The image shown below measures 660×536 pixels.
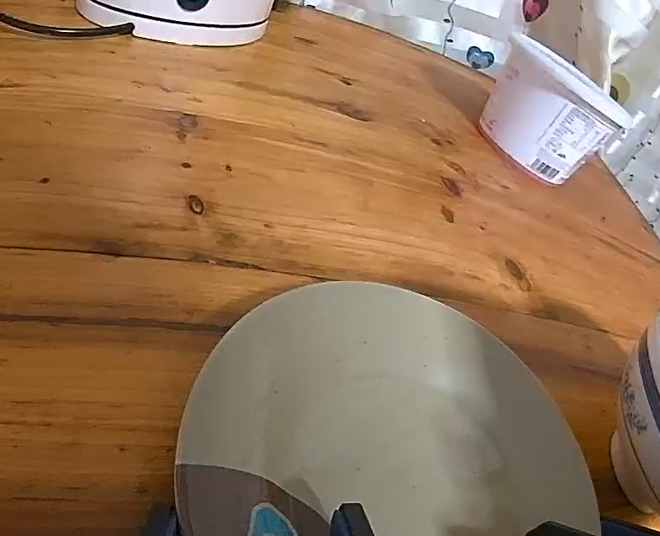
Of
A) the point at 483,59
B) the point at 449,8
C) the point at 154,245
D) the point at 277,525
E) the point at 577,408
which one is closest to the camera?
the point at 277,525

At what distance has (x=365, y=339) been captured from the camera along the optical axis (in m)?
0.18

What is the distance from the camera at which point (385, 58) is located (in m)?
0.45

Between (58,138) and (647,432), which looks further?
(58,138)

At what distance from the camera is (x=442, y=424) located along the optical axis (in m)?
0.17

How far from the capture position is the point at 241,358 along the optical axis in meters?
0.14

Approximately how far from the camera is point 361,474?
0.15 metres

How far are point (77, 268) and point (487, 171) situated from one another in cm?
28.5

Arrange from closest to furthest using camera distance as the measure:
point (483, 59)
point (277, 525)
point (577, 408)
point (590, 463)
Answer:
point (277, 525) < point (590, 463) < point (577, 408) < point (483, 59)

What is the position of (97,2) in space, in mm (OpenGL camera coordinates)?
(-145, 192, -296)

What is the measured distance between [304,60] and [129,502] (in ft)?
1.09

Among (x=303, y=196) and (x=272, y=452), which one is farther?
(x=303, y=196)

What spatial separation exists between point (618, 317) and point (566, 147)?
137 millimetres

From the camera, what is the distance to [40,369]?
13.1 centimetres

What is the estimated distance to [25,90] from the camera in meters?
0.22

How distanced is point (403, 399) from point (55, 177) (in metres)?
0.16

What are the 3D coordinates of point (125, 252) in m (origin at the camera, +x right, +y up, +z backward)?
(-0.072, 0.008, -0.174)

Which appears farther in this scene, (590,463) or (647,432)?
(590,463)

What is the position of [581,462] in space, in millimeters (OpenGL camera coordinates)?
(99, -68, -172)

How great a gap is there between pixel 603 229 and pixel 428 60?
241 millimetres

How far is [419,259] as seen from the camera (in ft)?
0.79

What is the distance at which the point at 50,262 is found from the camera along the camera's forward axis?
159mm

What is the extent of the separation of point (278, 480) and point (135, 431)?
4.3cm
